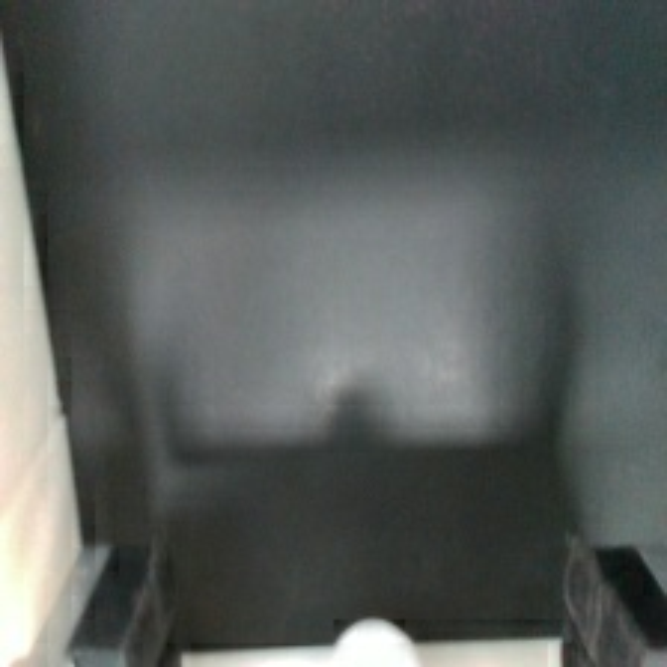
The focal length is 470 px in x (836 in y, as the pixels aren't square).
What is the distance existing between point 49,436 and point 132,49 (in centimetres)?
4.0

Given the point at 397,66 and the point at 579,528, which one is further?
the point at 579,528

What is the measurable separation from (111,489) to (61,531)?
0.014m

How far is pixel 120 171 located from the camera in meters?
0.078

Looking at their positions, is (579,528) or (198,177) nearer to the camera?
(198,177)

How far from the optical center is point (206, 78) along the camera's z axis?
0.246 ft

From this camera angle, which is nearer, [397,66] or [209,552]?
[397,66]

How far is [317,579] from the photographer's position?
101mm

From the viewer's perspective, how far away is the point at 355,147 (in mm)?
79

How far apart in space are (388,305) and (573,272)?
1.32 inches

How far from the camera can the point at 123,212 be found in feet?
0.262

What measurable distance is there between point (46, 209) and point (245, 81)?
0.036 meters

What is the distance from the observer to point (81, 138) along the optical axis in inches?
3.02

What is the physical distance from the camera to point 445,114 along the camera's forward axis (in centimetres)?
7.8

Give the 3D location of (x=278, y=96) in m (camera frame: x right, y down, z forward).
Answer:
(-0.010, -0.021, 0.076)

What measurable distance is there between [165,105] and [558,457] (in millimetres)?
83

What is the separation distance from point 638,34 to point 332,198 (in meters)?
0.052

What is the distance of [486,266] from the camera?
85 millimetres

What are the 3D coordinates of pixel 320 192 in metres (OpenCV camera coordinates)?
(-0.003, -0.013, 0.080)

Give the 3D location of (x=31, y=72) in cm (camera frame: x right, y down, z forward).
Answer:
(-4.8, -2.3, 7.4)

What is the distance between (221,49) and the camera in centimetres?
7.4
